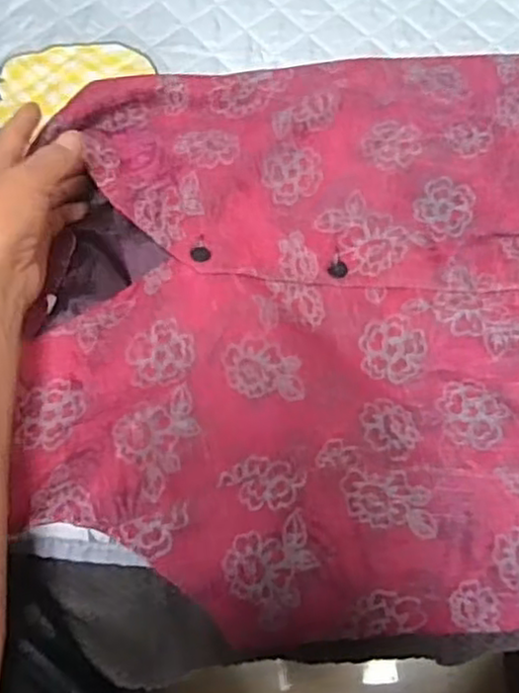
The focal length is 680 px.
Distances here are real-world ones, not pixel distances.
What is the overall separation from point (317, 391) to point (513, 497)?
134mm

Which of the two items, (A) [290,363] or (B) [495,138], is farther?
(B) [495,138]

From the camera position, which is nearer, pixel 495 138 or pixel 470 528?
pixel 470 528

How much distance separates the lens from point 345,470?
41.7 cm

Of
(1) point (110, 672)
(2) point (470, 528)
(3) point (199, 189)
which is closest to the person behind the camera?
(2) point (470, 528)

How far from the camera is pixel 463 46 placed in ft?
1.877

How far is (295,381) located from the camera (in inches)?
17.15

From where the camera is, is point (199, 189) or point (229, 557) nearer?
point (229, 557)

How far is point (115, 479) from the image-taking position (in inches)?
16.99

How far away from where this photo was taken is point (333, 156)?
50.8 cm

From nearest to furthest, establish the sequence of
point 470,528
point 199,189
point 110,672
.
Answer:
point 470,528, point 110,672, point 199,189

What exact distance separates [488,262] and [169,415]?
0.251 metres

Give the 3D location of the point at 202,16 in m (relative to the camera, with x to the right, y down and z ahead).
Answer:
(-0.051, -0.299, 0.598)

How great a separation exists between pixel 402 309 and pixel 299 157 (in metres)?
0.146

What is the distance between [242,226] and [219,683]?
563 mm

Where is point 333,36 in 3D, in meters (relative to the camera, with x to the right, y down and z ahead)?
(0.066, -0.275, 0.582)

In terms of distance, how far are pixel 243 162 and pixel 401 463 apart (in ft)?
0.811

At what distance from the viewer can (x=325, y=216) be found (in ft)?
1.656

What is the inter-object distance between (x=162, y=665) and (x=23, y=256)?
0.271 metres

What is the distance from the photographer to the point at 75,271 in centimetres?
51.0

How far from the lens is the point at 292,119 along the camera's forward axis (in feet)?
1.680

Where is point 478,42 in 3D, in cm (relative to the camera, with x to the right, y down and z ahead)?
(19.3, -26.8, 57.3)

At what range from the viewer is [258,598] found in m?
0.423
